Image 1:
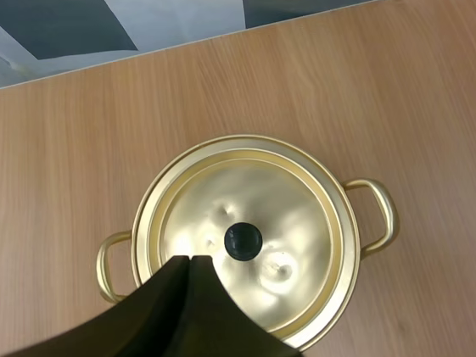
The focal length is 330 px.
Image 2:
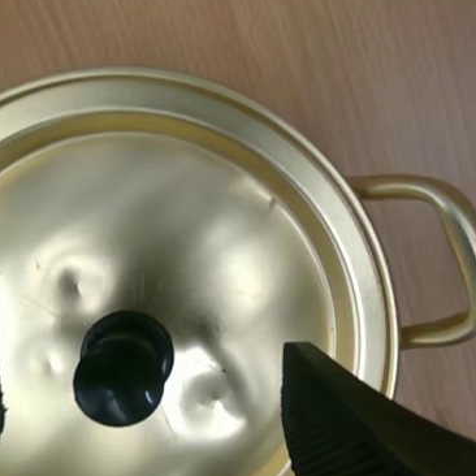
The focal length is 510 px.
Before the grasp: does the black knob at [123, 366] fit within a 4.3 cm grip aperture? Yes.
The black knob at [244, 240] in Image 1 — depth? About 22.4 cm.
